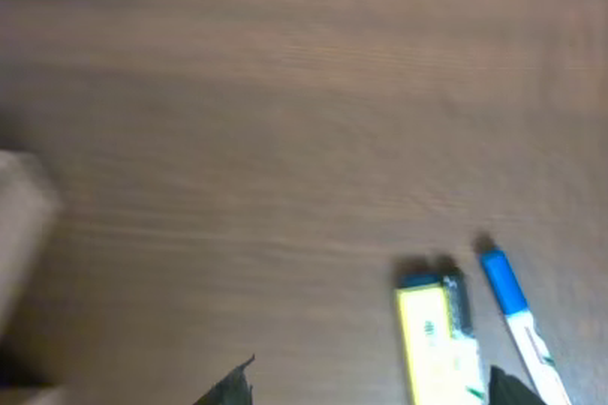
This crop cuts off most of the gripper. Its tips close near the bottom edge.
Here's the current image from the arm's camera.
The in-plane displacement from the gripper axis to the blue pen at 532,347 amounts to 94mm to the right and 119mm down.
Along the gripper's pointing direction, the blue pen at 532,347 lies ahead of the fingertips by 160mm.
